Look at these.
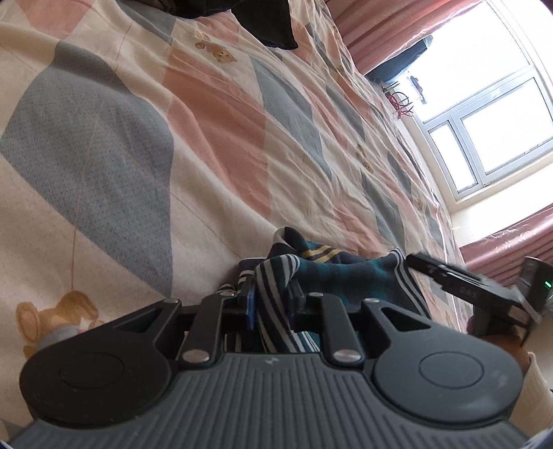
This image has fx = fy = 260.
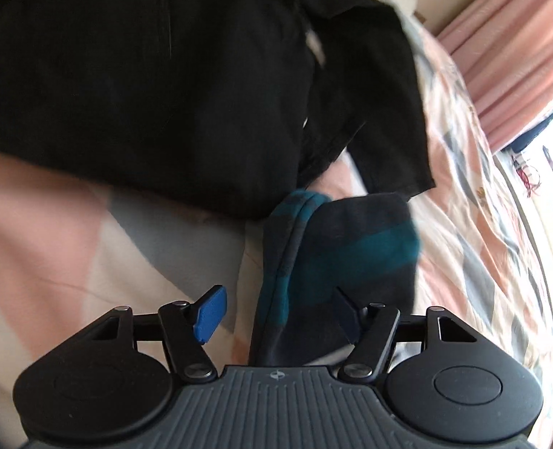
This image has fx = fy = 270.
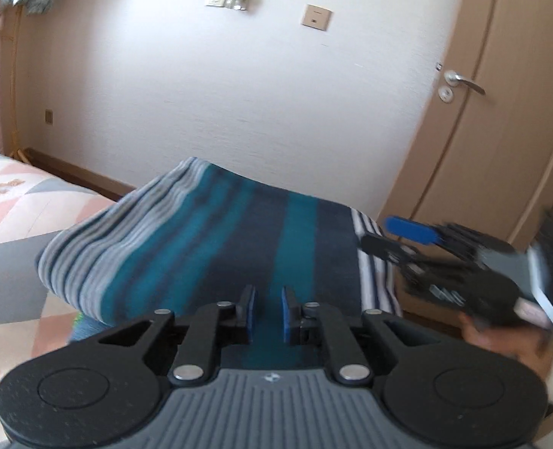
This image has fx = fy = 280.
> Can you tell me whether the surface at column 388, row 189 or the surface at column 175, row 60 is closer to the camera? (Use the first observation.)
The surface at column 175, row 60
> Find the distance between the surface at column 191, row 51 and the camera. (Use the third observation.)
89.2 centimetres
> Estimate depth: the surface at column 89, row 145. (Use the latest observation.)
112.7 centimetres
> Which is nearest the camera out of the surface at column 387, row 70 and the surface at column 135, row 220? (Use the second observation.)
The surface at column 135, row 220
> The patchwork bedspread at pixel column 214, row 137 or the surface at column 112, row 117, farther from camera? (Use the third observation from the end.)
The patchwork bedspread at pixel column 214, row 137
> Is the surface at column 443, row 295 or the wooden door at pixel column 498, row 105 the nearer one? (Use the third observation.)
The surface at column 443, row 295
